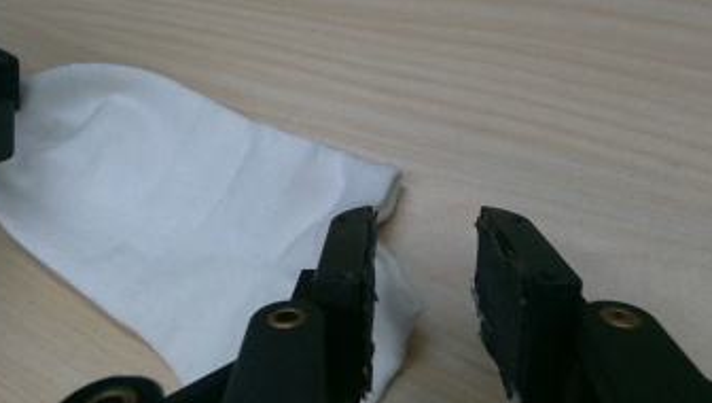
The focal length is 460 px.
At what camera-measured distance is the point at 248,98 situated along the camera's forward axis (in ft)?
0.606

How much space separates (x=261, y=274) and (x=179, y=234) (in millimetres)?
44

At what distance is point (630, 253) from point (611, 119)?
4.6cm

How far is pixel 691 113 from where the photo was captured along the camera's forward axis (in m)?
0.137

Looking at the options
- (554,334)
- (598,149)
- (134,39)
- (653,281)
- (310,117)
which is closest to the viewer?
(554,334)

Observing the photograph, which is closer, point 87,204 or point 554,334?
point 554,334

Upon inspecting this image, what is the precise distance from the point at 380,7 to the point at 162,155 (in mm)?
105

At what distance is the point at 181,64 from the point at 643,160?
0.597ft

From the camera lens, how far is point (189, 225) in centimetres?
16.2

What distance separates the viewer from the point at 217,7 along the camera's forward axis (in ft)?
0.710

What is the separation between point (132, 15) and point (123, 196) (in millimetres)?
103

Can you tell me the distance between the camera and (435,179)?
0.148 metres

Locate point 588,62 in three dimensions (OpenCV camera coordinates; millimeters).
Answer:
(80, -48, 155)

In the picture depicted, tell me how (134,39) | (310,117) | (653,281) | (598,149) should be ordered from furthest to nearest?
1. (134,39)
2. (310,117)
3. (598,149)
4. (653,281)

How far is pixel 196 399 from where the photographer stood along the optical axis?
2.52 inches

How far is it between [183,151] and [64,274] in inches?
2.30

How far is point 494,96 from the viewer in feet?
0.518

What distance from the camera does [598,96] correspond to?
0.148 meters

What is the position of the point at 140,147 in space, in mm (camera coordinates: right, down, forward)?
(-81, -20, 181)

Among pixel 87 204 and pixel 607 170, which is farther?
pixel 87 204

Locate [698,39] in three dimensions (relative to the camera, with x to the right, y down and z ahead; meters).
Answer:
(0.116, -0.055, 0.149)

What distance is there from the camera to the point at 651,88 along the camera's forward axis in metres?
0.144

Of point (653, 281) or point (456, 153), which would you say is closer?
point (653, 281)
